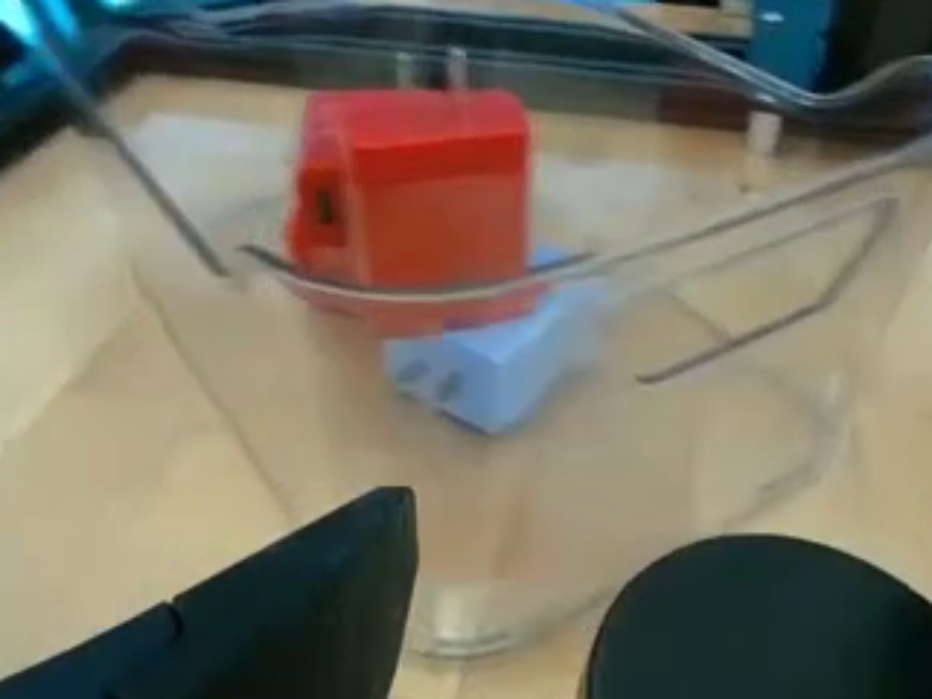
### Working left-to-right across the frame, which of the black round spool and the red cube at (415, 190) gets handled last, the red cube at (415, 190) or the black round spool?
The black round spool.

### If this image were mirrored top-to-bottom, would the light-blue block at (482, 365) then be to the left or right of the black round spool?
Left.

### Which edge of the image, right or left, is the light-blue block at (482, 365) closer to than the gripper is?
Left.

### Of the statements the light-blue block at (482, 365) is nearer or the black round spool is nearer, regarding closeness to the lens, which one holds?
The black round spool is nearer.

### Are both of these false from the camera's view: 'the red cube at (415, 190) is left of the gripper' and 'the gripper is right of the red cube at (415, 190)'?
No.

